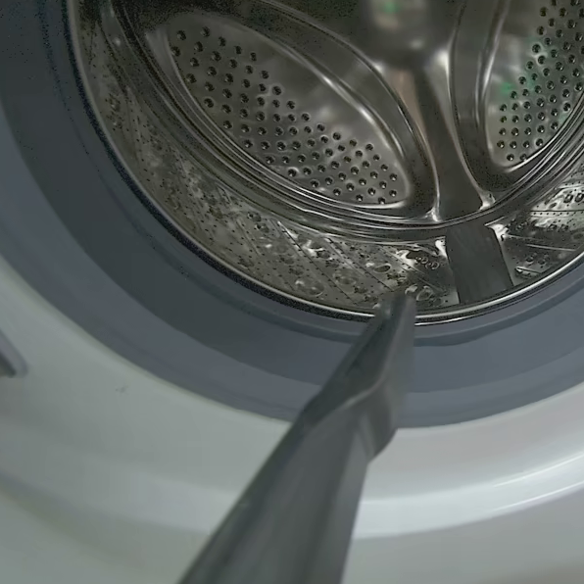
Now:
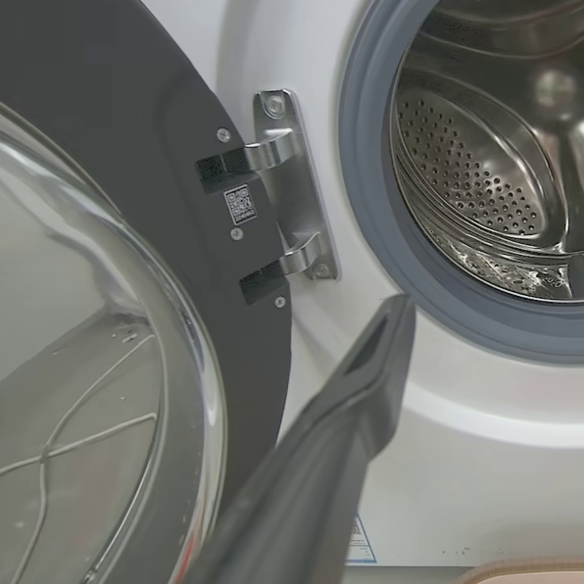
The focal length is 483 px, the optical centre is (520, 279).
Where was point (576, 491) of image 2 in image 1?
[488, 553]
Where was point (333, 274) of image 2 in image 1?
[5, 368]
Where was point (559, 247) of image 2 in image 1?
[431, 214]
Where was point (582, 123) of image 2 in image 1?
[441, 53]
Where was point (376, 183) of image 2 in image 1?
[28, 198]
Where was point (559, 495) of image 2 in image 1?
[466, 562]
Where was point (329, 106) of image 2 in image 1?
out of view
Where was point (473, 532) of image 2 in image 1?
out of view
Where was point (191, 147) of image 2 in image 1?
out of view
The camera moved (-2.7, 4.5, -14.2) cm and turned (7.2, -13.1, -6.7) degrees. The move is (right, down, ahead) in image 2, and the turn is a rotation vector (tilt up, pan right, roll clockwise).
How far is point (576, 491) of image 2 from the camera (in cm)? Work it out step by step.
In image 1: (488, 553)
Lens distortion: small
Corrected for the turn = (488, 553) rotated by (-7.2, 13.1, 6.7) degrees = (562, 641)
Shift in y = 641 - 491 = 150 px
Pixels from centre = 641 - 279 = 362 px
Depth = (focal length · move down - pixels from centre · move ahead) / shift = (483 · 4.5 - 362 · (-14.2)) / 150 = (2173.5 - (-5140.4)) / 150 = 7313.9 / 150 = 48.8 cm
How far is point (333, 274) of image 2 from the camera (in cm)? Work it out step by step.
In image 1: (5, 368)
Lens distortion: too large to triangulate
Depth by eye ≈ 38.0 cm
